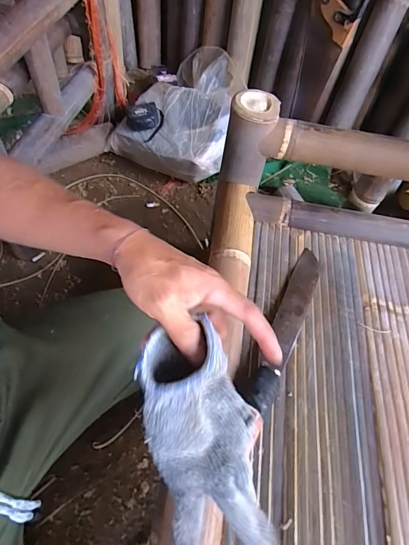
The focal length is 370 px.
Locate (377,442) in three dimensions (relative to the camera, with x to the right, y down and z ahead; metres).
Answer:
(0.204, 0.196, 0.459)

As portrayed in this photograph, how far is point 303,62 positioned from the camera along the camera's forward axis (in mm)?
927

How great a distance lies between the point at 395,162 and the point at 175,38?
36.76 inches

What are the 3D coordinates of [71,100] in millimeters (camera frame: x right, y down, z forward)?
(-307, -398, 798)

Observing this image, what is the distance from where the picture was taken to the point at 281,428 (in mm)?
459

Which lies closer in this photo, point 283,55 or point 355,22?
point 355,22

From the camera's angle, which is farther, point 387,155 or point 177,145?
point 177,145

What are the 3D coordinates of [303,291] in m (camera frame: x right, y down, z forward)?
(0.146, 0.024, 0.543)

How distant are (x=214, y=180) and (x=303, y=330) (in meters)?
0.612

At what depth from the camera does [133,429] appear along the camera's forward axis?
0.742 meters

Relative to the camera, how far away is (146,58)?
1.183 meters

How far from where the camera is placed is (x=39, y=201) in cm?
33.8

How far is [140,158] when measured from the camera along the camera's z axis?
1002 millimetres

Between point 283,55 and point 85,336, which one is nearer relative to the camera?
point 85,336

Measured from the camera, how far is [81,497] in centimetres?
69.3

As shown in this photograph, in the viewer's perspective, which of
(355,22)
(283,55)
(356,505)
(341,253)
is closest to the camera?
(356,505)

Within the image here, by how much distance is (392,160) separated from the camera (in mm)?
523

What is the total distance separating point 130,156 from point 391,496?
917mm

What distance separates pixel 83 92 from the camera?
81.2 cm

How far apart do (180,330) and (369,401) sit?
312 mm

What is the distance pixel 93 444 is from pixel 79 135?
2.387ft

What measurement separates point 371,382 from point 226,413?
0.792 ft

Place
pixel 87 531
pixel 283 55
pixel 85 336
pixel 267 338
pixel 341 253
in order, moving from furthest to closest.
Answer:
1. pixel 283 55
2. pixel 87 531
3. pixel 341 253
4. pixel 85 336
5. pixel 267 338
